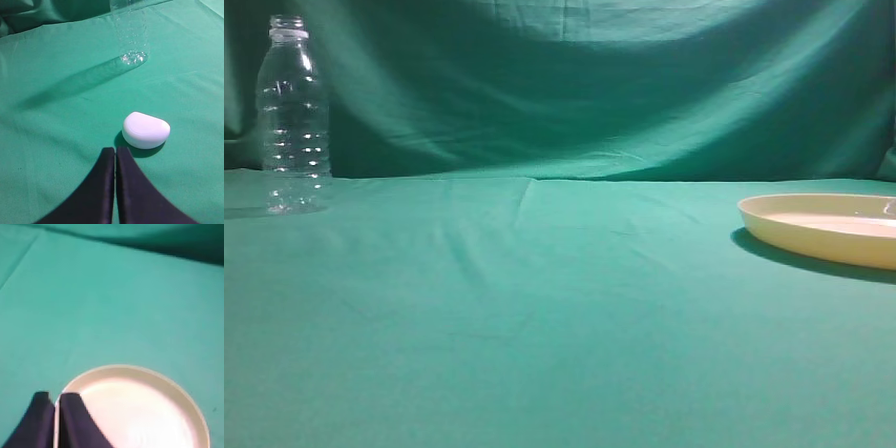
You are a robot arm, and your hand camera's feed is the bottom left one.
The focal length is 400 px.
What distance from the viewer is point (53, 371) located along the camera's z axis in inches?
22.74

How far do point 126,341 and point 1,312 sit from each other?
0.701ft

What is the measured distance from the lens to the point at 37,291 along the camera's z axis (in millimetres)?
699

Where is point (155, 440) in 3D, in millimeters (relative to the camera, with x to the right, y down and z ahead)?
(52, 128, 519)

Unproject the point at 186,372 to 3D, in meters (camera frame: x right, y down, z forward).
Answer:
(0.105, 0.052, 0.604)

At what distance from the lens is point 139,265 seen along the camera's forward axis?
0.78m

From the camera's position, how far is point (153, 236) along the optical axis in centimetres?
82.0

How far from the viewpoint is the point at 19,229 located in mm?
837

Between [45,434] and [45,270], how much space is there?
678 millimetres

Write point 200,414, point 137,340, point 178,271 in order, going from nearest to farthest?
point 200,414 → point 137,340 → point 178,271

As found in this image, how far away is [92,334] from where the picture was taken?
639mm

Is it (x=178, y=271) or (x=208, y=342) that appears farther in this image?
(x=178, y=271)

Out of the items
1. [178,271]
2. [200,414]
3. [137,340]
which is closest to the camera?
[200,414]

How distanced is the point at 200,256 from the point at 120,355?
1.066 ft

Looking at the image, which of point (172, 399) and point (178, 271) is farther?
point (178, 271)

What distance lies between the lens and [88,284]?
2.381 ft

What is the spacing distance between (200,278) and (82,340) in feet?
0.89

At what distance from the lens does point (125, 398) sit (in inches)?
21.93

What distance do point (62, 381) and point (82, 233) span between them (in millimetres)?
403

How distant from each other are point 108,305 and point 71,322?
0.257 ft

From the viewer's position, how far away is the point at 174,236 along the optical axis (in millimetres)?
807

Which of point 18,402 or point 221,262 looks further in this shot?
point 221,262

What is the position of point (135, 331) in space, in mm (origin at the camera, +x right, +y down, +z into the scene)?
(37, -7, 653)
